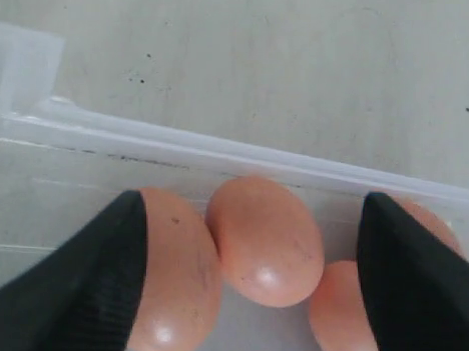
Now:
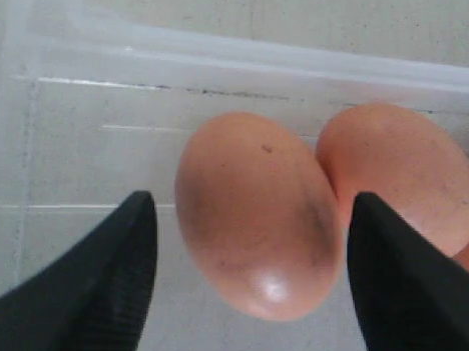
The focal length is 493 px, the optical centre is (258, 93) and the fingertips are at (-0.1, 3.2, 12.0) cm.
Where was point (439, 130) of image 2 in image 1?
[300, 202]
